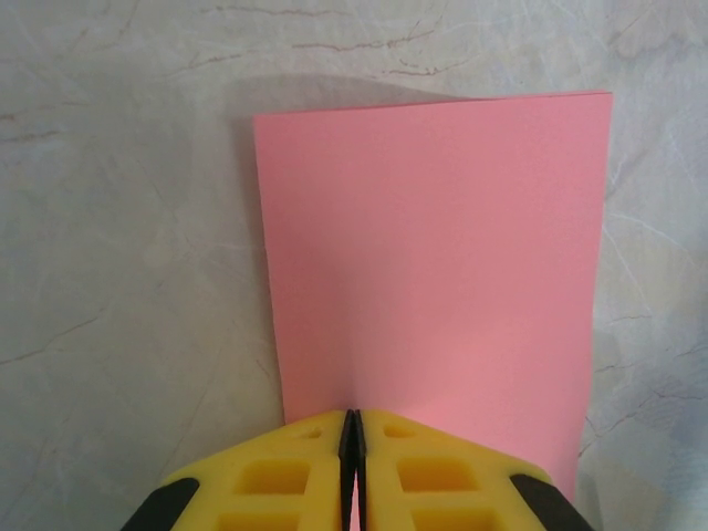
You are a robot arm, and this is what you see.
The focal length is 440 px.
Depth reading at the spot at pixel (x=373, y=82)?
0.078m
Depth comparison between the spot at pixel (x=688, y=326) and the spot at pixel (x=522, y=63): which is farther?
the spot at pixel (x=688, y=326)
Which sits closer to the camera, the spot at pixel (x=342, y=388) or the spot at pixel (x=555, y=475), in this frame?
the spot at pixel (x=342, y=388)
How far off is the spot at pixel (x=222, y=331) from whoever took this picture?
0.075m
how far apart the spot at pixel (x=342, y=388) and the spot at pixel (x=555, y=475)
0.096m
